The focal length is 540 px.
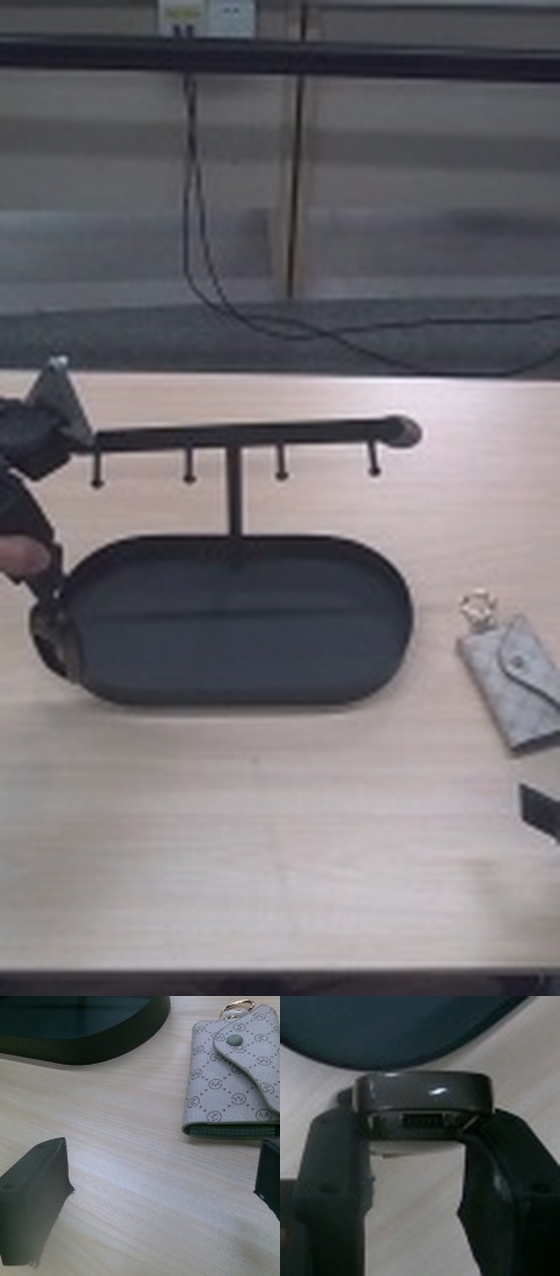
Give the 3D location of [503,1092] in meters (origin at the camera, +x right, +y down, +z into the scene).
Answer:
(0.040, -0.022, 0.274)

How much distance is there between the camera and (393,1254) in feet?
0.921

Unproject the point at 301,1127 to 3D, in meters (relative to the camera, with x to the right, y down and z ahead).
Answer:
(-0.059, -0.004, 0.264)

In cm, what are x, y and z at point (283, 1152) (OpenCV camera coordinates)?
(-6.8, 0.8, 26.4)

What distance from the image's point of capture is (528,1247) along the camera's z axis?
8.1 cm

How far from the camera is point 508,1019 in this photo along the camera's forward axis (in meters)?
0.269

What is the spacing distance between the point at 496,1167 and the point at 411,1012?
18.7 cm

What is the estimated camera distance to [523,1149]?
9.3 cm

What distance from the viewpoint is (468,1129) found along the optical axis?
0.102 m

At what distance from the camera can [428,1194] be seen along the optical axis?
0.912 feet

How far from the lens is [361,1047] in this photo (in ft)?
0.860

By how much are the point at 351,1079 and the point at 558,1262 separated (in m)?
0.194

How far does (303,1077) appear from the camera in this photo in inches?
10.22

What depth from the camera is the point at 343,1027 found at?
259mm
